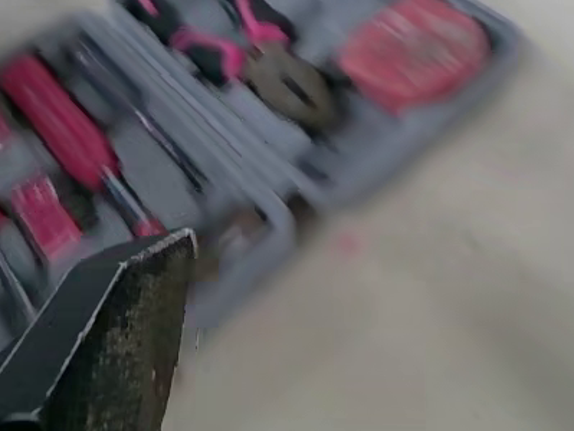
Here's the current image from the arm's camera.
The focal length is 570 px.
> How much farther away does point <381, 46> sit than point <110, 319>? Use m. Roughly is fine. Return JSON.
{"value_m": 0.17}
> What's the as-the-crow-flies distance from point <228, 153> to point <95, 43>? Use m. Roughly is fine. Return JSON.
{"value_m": 0.12}
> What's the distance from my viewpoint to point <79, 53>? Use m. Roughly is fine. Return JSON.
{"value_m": 0.31}
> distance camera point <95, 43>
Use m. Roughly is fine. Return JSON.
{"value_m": 0.31}
